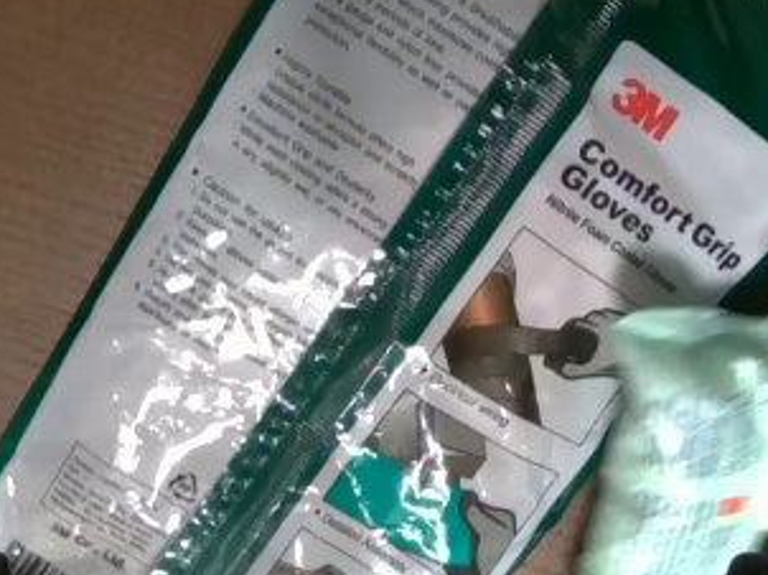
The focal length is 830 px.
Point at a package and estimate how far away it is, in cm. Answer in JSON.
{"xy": [573, 67], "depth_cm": 19.0}
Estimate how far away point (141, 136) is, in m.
0.203
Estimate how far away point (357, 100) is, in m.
0.197
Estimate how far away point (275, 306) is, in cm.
21.1
